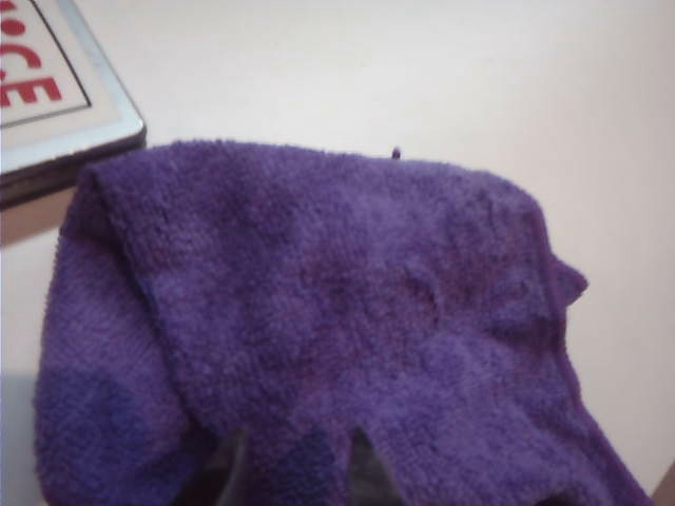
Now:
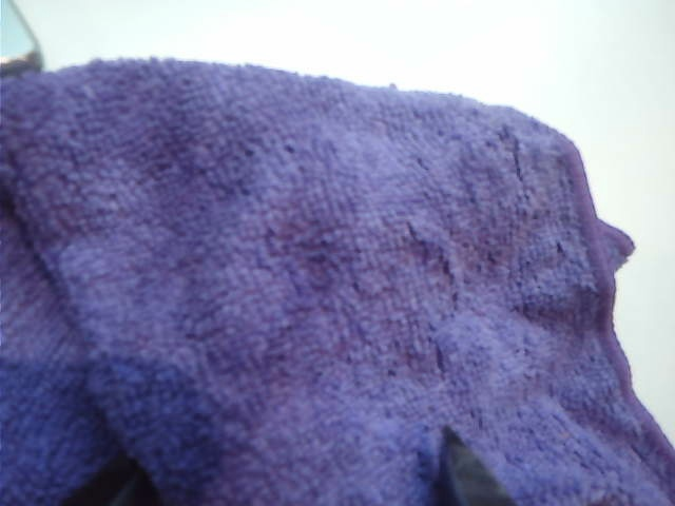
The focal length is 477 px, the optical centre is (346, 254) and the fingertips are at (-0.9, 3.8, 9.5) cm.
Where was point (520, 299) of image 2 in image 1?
[490, 323]
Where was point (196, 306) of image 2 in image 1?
[250, 322]
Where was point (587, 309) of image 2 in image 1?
[544, 334]
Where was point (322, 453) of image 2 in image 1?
[338, 430]
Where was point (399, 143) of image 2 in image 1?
[399, 203]
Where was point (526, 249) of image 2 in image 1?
[496, 284]
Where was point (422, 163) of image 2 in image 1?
[416, 219]
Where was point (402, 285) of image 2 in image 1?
[399, 311]
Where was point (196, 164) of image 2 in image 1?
[250, 220]
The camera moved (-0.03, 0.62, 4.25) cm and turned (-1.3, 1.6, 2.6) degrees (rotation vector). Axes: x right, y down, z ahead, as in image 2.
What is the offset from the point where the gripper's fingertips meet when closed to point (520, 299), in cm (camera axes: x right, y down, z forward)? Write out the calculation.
In image 1: (490, 323)
Lens distortion: small
Corrected for the turn = (490, 323) rotated by (1.3, -1.6, -2.6) degrees = (478, 305)
Parallax in x = 478 - 520 = -42 px
Pixels from centre = 478 - 346 = 132 px
Depth = (focal length * move right - pixels from centre * move ahead) / parallax = (477 * (-0.03) - 132 * 4.25) / (-42) = (-14.31 - 561) / (-42) = -575.31 / (-42) = 13.7 cm
Right of the camera = (x - centre x) * depth / focal length = (520 - 346) * 13.7 / 477 = 5.0 cm
Down from the camera = (y - centre y) * depth / focal length = (299 - 254) * 13.7 / 477 = 1.3 cm
Offset = (right, down, depth) - fingertips = (5.0, 1.3, 13.7) - (-0.9, 3.8, 9.5) = (5.9, -2.5, 4.2) cm
Is that point where the fingertips would close? no
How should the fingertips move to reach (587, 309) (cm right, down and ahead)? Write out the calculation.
In image 1: (544, 334)
Lens distortion: small
Corrected for the turn = (544, 334) rotated by (1.3, -1.6, -2.6) degrees = (531, 313)
Parallax in x = 531 - 587 = -56 px
Pixels from centre = 531 - 346 = 185 px
Depth = (focal length * move right - pixels from centre * move ahead) / parallax = (477 * (-0.03) - 185 * 4.25) / (-56) = (-14.31 - 786.25) / (-56) = -800.56 / (-56) = 14.3 cm
Right of the camera = (x - centre x) * depth / focal length = (587 - 346) * 14.3 / 477 = 7.2 cm
Down from the camera = (y - centre y) * depth / focal length = (309 - 254) * 14.3 / 477 = 1.6 cm
Offset = (right, down, depth) - fingertips = (7.2, 1.6, 14.3) - (-0.9, 3.8, 9.5) = (8.1, -2.2, 4.8) cm
Is that point where the fingertips would close? no
